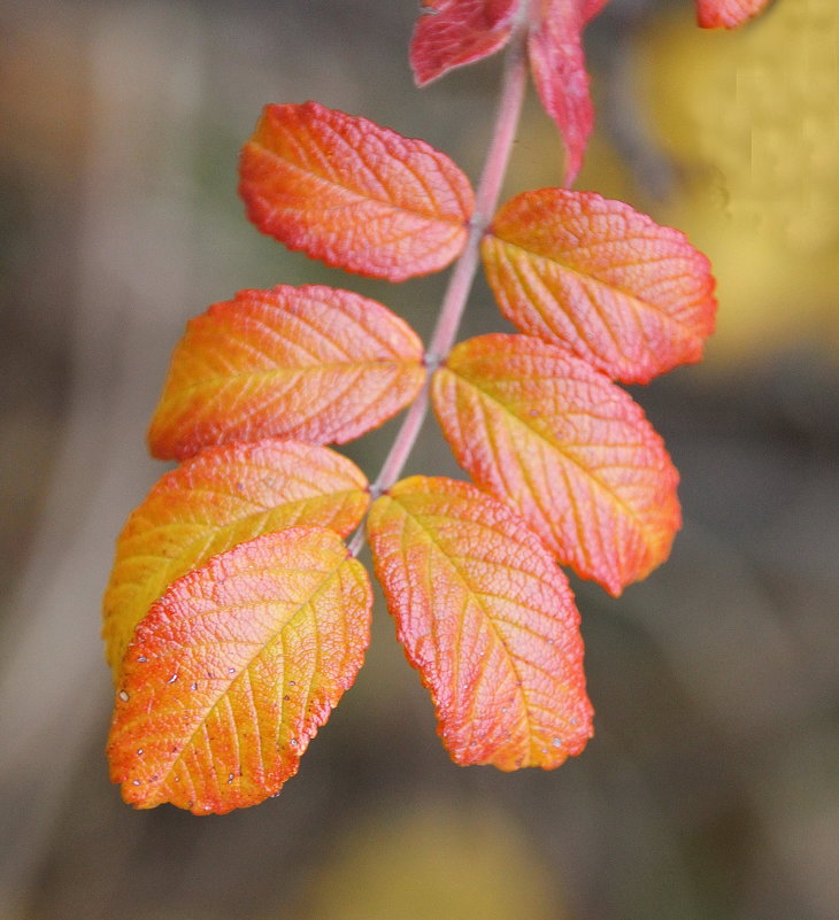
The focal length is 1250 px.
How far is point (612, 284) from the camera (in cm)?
14.0
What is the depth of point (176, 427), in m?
0.142
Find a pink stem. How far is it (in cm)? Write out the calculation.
Pixel: (463, 263)
Endpoints: (358, 553), (523, 24)
Apparent size = sqrt((523 - 358)^2 + (553 - 24)^2) = 554 px
Actual size ≈ 6.6 cm
Distance from the camera = focal length * actual size / apparent size = 1250 * 6.6 / 554 = 14.9 cm
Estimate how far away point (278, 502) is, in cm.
13.6
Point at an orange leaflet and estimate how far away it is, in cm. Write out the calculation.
Pixel: (483, 624)
Endpoints: (412, 479), (552, 766)
Apparent size = sqrt((552 - 412)^2 + (766 - 479)^2) = 319 px
Actual size ≈ 3.3 cm
Distance from the camera = focal length * actual size / apparent size = 1250 * 3.3 / 319 = 12.9 cm
